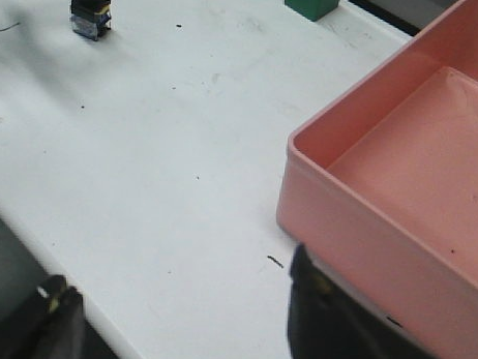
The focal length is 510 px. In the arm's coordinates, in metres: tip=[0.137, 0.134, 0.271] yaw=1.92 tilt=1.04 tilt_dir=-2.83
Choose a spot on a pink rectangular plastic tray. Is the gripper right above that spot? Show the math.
Pink rectangular plastic tray: pixel (395, 185)
Going straight down, the gripper lands: below the image
Offset right in the image ≈ 0.206 m
Offset up in the image ≈ 0.227 m
Image right, in the arm's axes = (cos(yaw), sin(yaw)) = (cos(1.92), sin(1.92)) = (-0.342, 0.940)
Image up, in the arm's axes = (-sin(yaw), cos(yaw)) = (-0.940, -0.342)
Move = offset right × image right + offset up × image up = 0.206 × (-0.342, 0.940) + 0.227 × (-0.940, -0.342) = (-0.284, 0.116) m
Goal = tip + move = (0.137, 0.134) + (-0.284, 0.116) = (-0.147, 0.250) m
Length of the move = √((-0.284)² + 0.116²) = 0.307 m
Lined up (within 0.02 m)? 0.307 ≥ 0.02, so no
